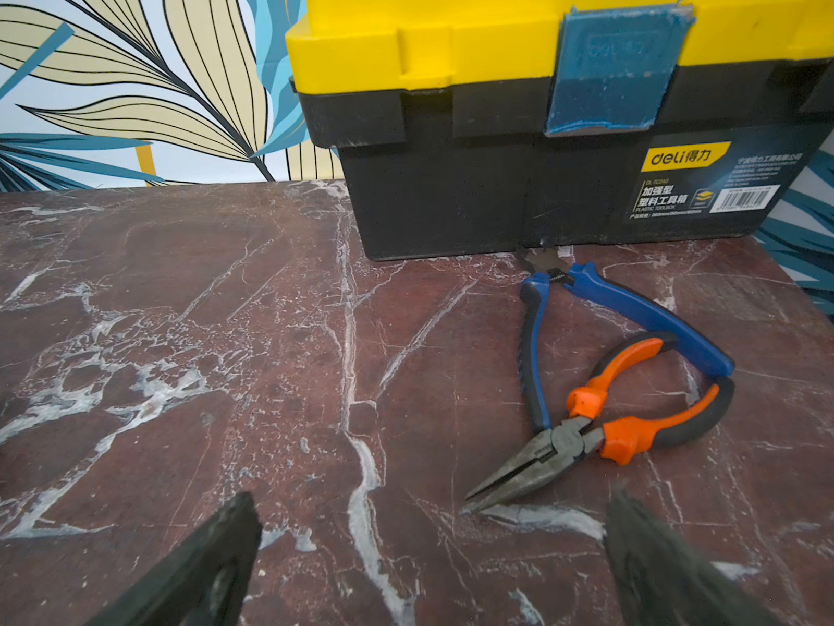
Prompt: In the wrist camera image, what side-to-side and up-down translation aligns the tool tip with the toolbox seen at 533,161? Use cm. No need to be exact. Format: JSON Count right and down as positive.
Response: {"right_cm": 7, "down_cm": -6}

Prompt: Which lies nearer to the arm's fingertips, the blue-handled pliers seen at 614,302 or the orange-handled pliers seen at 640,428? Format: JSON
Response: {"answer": "orange-handled pliers"}

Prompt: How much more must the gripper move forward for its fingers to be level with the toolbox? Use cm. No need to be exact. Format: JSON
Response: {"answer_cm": 19}

